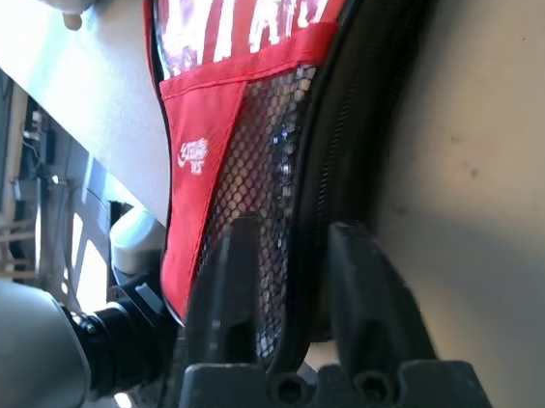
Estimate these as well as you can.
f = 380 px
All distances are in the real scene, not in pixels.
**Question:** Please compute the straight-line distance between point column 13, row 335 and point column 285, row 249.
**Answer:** 23.6 centimeters

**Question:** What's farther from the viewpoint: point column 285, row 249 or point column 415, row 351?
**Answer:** Point column 285, row 249

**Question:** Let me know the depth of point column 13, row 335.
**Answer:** 25.2 centimeters

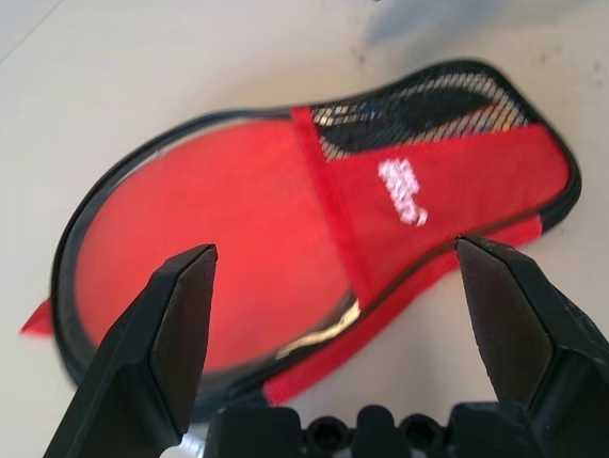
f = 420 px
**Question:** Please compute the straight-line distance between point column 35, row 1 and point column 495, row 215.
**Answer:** 50.6 centimeters

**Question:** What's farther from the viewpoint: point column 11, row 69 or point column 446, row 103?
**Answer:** Point column 11, row 69

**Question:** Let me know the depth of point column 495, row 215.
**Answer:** 20.0 centimeters

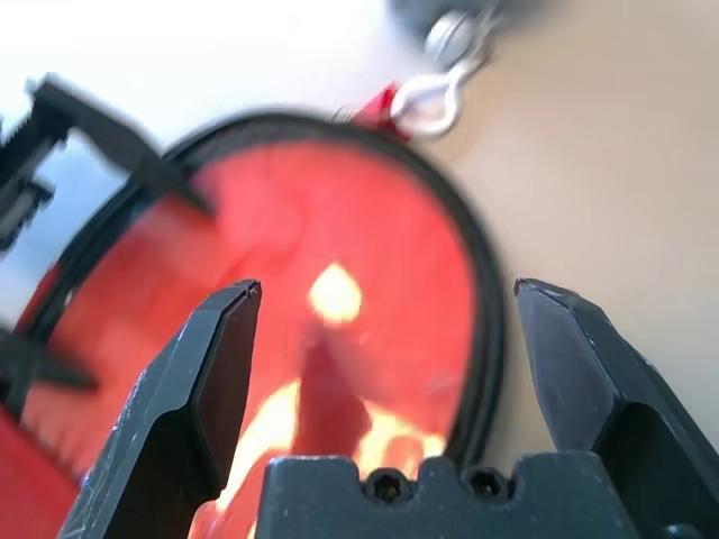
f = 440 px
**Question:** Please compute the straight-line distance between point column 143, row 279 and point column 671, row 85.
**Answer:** 22.3 centimeters

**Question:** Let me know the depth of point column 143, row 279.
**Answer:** 18.4 centimeters

